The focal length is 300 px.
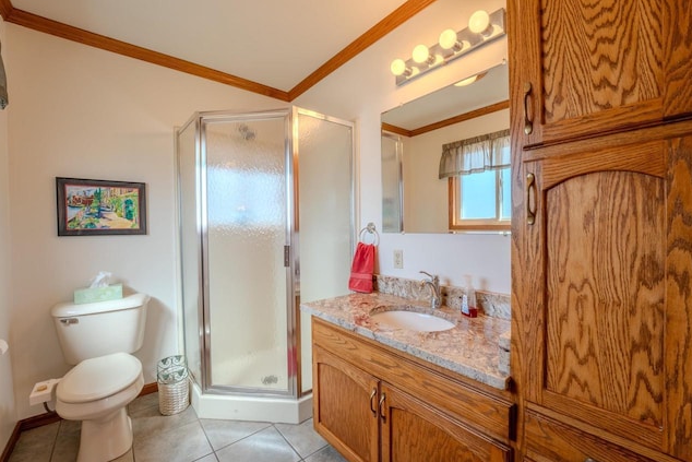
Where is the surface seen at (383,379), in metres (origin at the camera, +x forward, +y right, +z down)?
(1.18, 0.15, 0.59)

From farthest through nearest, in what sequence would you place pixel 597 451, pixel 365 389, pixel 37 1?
1. pixel 37 1
2. pixel 365 389
3. pixel 597 451

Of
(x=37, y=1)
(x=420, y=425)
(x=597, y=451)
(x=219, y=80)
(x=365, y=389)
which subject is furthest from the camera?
(x=219, y=80)

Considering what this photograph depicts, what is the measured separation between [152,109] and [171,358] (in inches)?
70.8

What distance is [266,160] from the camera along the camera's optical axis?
1.98 m

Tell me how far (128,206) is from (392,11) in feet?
6.84

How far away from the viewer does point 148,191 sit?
2104mm

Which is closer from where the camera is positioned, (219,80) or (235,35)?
(235,35)

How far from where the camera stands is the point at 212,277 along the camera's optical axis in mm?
2014

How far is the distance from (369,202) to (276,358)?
1245mm

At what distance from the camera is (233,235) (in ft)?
6.72

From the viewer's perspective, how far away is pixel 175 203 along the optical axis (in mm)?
2193

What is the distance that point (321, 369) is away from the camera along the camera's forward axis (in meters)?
1.51

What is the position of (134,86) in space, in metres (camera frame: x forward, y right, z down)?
(2.06, -1.46, -0.99)

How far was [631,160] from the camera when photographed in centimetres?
65

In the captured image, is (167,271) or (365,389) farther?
(167,271)

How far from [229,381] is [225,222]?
107 cm

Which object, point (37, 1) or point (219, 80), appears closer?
point (37, 1)

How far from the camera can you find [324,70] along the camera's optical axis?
2251 millimetres

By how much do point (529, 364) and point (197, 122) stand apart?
2.12m

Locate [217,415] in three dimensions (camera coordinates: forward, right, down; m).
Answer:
(1.89, -0.82, 1.17)

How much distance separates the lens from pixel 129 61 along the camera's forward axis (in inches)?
80.3

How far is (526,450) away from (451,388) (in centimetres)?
23
